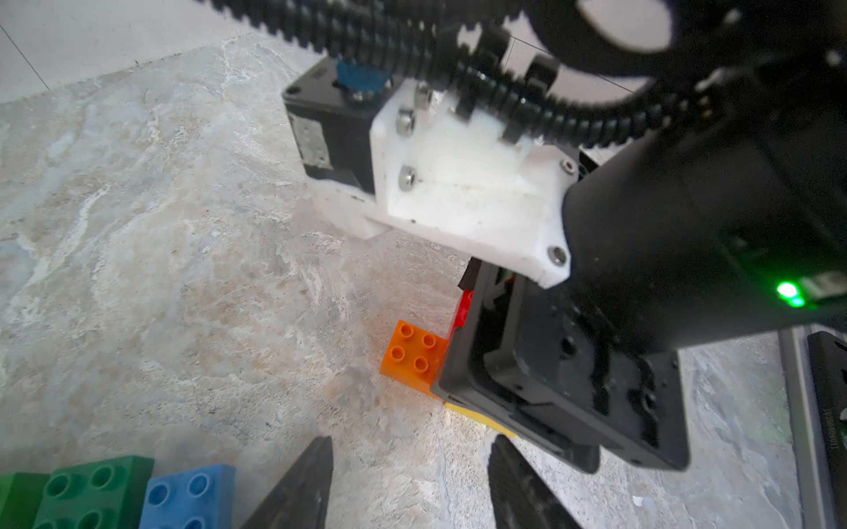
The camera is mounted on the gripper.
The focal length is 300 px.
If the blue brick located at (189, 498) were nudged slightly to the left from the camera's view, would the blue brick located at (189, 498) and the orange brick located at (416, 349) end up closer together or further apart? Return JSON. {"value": "further apart"}
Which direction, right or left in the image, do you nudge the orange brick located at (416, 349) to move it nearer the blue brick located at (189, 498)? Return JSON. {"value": "left"}
